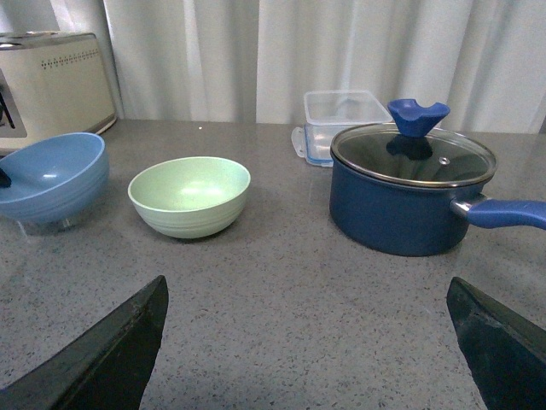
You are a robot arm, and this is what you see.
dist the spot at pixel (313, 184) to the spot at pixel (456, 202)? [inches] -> 8.6in
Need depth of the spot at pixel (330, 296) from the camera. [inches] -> 11.9in
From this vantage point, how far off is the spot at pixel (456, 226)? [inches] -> 13.2in
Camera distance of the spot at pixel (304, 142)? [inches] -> 24.5in
